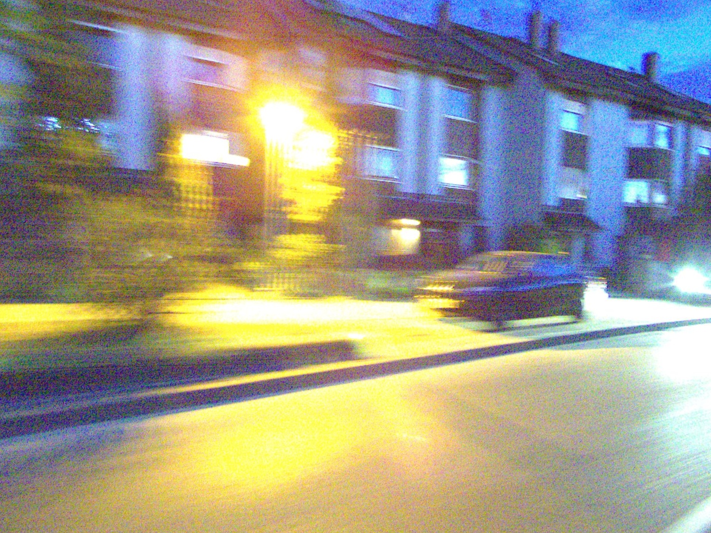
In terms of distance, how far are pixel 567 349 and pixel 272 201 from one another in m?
8.79

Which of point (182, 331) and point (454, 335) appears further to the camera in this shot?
point (454, 335)

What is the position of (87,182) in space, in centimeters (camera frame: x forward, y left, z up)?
(900, 528, 159)

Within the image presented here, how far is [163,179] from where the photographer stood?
9.58 meters

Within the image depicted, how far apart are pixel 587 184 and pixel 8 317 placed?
21644 mm

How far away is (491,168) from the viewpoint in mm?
20307

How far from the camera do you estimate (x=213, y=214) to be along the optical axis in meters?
16.6

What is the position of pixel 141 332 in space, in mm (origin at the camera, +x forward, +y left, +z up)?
(5280, 2461, -731)

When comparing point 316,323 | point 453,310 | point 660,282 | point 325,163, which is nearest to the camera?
point 316,323

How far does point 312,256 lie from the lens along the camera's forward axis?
1126cm

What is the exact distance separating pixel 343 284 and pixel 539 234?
8128 mm

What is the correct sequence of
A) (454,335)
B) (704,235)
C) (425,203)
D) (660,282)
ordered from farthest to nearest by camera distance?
1. (704,235)
2. (660,282)
3. (425,203)
4. (454,335)

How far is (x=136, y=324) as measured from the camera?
17.6 feet

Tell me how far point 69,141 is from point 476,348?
798 centimetres

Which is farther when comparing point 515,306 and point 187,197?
point 187,197

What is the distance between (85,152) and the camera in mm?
8496

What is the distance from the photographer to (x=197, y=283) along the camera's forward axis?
555 cm

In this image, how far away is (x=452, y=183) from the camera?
18775 millimetres

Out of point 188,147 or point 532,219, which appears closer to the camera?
point 188,147

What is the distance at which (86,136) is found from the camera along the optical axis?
28.3 feet

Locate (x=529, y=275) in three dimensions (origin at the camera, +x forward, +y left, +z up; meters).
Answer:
(9.07, -3.35, -0.17)

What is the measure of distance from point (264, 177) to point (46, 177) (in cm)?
569

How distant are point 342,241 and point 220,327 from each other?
6.84 m
